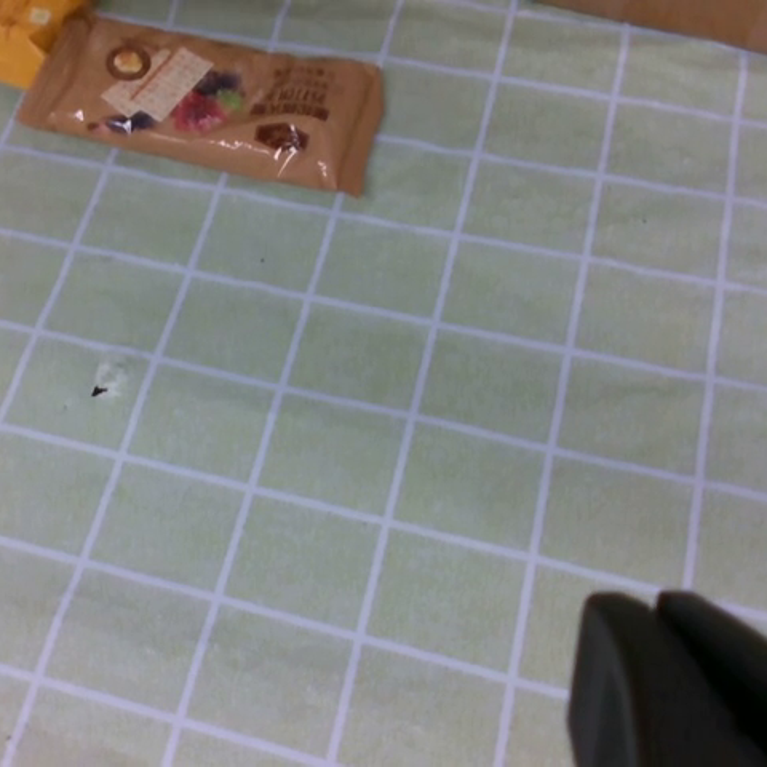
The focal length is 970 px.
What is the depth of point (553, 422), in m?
0.338
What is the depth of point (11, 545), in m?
0.331
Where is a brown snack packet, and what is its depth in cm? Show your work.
Position in the image: (192, 99)
Edges: (40, 71), (376, 132)
Apparent size = √((376 - 40)² + (132 - 71)²) = 341 px
Physical size ≈ 14.1 cm
Distance = focal length × physical size / apparent size = 970 × 14.1 / 341 = 40.1 cm
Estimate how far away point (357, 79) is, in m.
0.396
